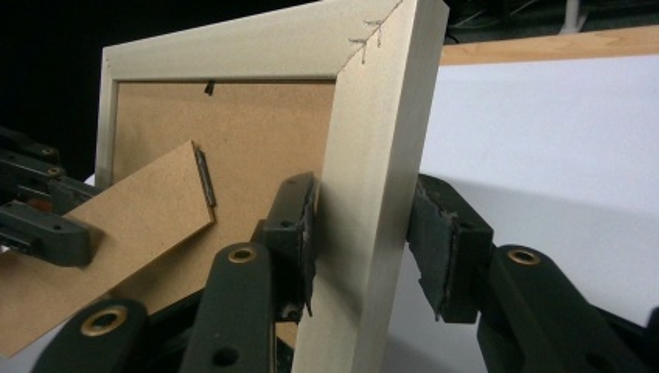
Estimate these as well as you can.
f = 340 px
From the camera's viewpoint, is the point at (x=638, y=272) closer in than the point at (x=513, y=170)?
Yes.
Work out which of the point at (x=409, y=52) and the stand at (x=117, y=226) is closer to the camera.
The point at (x=409, y=52).
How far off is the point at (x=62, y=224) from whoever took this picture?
6.2 in.
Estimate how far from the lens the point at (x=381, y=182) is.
3.3 in.
